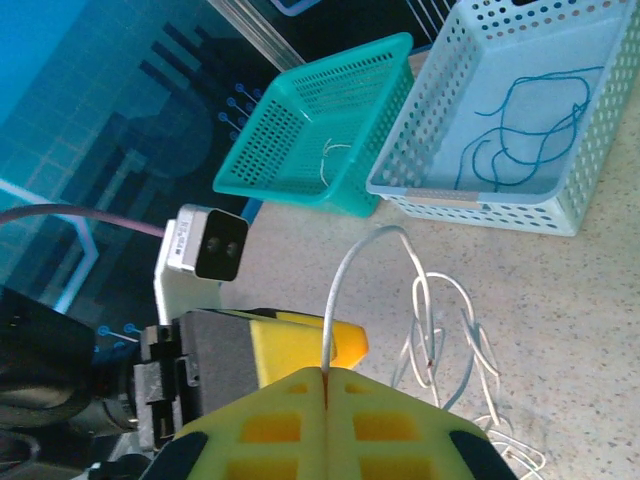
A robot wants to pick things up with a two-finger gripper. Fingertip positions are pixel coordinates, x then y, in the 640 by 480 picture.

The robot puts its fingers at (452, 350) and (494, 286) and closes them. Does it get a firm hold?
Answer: Yes

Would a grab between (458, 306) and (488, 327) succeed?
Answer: No

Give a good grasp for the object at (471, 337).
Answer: [[460, 341], [497, 328]]

